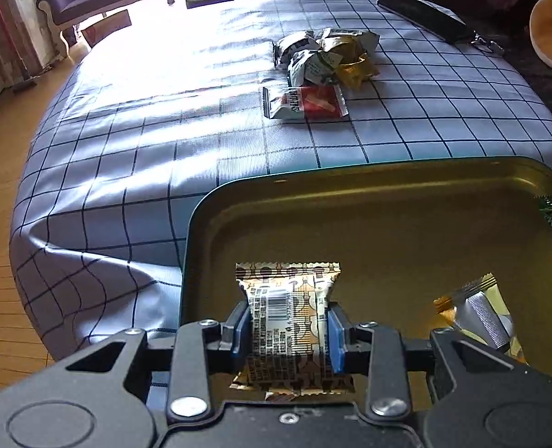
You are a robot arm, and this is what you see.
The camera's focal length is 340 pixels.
Q1. Give me the range from the camera to point 265,13. Tell me briefly.
A1. 18.2 inches.

Q2. distance from camera to point 160,7? Tell me briefly.
A2. Somewhere near 95.8 inches.

Q3. For this image, is the camera closer to point 513,2 or not, when compared with point 255,302? Reply YES or NO.
A3. NO

Q4. From this vantage point, how far off is point 240,91? Tell me briefly.
A4. Roughly 13.6 inches from the viewpoint.

Q5. Going by depth from the camera, is point 499,305 the nearer one relative to point 492,375? Reply YES or NO.
A5. NO

Q6. Say how far point 240,91 is from point 265,13. Tell me briefly.
A6. Somewhere around 8.7 inches.

